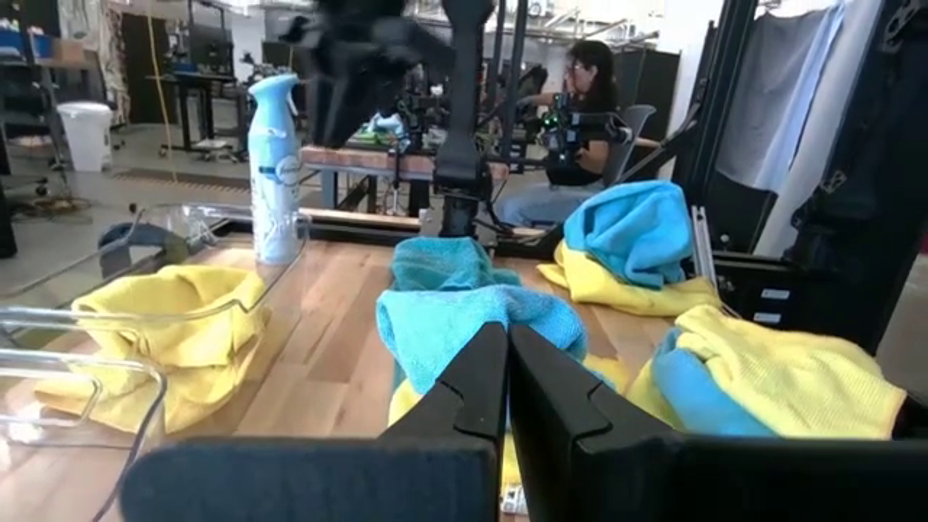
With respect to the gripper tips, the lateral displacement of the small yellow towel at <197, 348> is twenty-two centimetres to the left.
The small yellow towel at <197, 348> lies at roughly thirty-seven centimetres from the camera.
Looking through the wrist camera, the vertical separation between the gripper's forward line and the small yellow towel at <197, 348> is thirteen centimetres down.
